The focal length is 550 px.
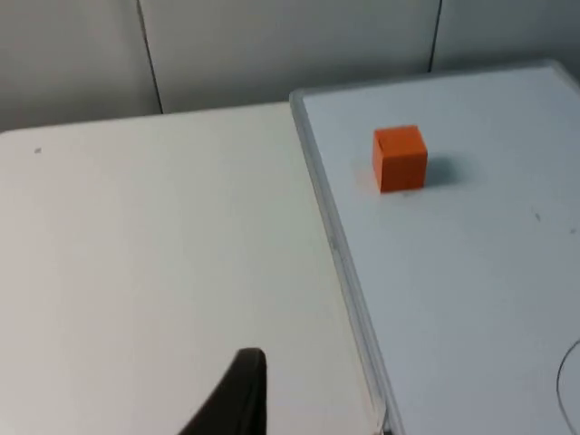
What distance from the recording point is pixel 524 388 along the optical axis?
1.498ft

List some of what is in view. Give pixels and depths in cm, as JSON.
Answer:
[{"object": "bare white table", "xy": [162, 253], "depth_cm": 58.7}]

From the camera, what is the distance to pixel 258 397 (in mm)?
92

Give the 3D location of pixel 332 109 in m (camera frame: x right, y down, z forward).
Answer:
(0.053, -0.161, 0.758)

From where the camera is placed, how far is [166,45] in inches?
30.12

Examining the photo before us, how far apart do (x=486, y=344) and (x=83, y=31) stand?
2.046 feet

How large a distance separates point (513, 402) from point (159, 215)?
405 mm

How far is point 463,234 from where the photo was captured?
58.0 cm

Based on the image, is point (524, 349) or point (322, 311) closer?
point (524, 349)

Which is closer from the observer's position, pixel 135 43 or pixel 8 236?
pixel 8 236

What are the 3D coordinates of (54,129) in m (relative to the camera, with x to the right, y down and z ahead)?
(-0.325, -0.134, 0.764)

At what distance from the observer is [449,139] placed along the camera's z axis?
69.8cm

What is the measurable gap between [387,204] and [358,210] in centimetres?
3.4

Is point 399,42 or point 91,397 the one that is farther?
point 399,42

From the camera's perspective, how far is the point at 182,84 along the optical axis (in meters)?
0.808

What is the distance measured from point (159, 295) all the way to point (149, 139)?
27.4 cm

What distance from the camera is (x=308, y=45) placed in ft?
2.586

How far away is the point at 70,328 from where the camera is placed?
52.2cm
